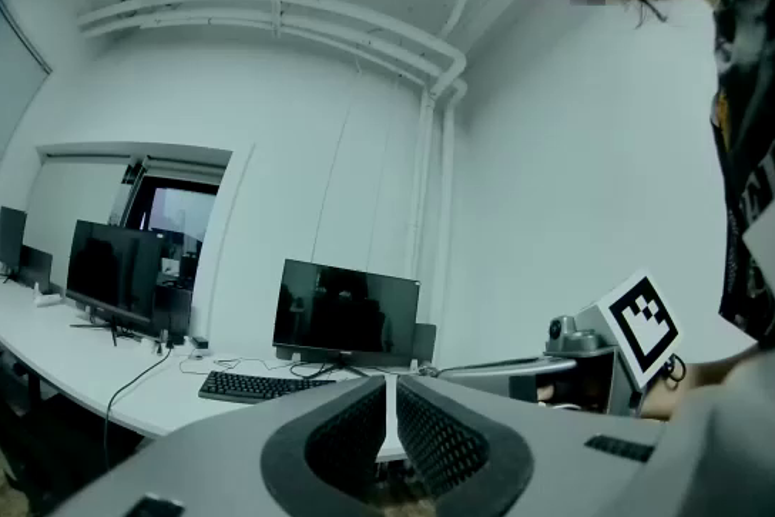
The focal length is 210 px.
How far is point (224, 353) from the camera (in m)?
0.81
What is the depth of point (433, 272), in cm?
129.5
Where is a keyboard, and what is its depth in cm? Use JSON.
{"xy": [221, 386], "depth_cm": 50.8}
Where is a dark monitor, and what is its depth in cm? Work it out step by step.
Position in the image: (332, 311)
Edges: (277, 303), (414, 326)
Size in the image = sqrt((414 - 277)^2 + (326 - 303)^2) = 139 px
Physical size ≈ 61.2 cm
Distance from the camera = focal length * physical size / size in the image = 210 * 61.2 / 139 = 92.5 cm
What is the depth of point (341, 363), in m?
0.95
